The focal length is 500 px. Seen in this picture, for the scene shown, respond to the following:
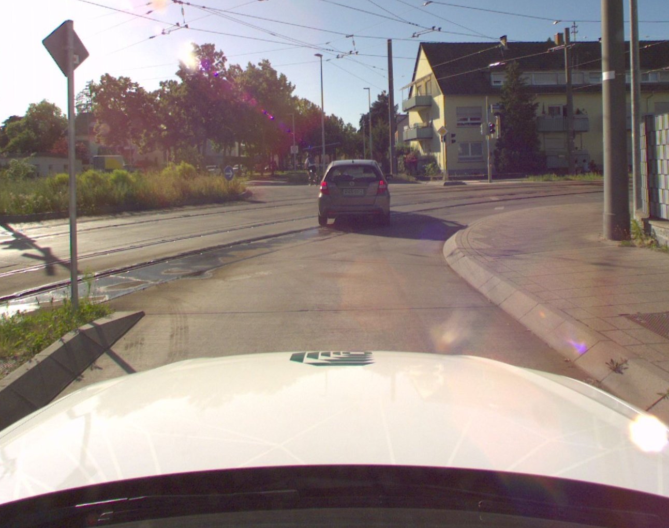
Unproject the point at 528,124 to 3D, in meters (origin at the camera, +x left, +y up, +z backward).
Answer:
(-13.57, 9.61, -34.17)

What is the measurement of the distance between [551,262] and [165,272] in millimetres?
5229

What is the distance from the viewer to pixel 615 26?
22.9ft

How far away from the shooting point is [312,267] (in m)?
7.47

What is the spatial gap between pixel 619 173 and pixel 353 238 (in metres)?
4.63

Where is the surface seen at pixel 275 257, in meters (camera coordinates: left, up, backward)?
(0.96, 0.13, -8.26)

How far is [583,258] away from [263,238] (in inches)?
227

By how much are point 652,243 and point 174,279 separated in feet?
21.5

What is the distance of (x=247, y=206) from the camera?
16.5 meters

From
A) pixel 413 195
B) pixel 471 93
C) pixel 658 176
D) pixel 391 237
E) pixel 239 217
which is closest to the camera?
pixel 658 176

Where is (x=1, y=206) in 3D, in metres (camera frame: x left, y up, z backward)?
(9.28, 1.58, -13.75)

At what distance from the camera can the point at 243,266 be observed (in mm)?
7531

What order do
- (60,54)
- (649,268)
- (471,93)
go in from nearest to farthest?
1. (60,54)
2. (649,268)
3. (471,93)

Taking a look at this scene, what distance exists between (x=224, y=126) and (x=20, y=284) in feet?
144

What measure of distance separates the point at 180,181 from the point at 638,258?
51.3 ft

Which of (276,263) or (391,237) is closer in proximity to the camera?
(276,263)

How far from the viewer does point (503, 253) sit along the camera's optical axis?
284 inches

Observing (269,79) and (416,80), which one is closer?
(416,80)

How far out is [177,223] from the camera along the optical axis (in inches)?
489

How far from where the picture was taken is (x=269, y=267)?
24.5 ft

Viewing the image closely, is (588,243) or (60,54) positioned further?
(588,243)

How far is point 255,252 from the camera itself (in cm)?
868

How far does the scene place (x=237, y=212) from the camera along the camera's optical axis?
1488 centimetres
